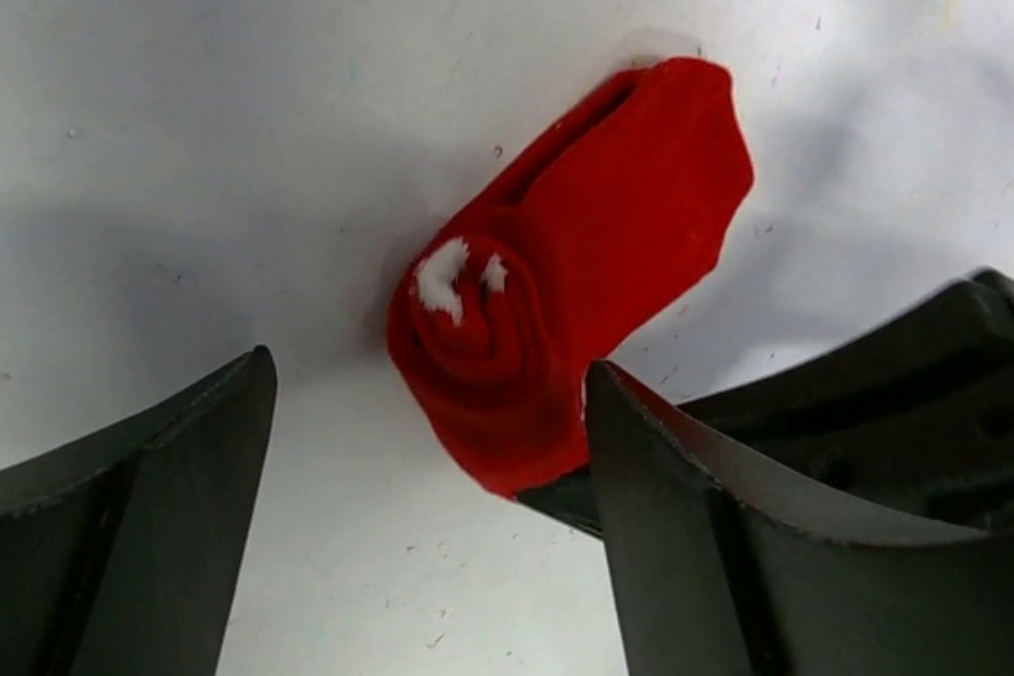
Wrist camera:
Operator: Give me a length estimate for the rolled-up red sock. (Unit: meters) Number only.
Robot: 0.118
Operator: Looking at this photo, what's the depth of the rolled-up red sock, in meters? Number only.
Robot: 0.181
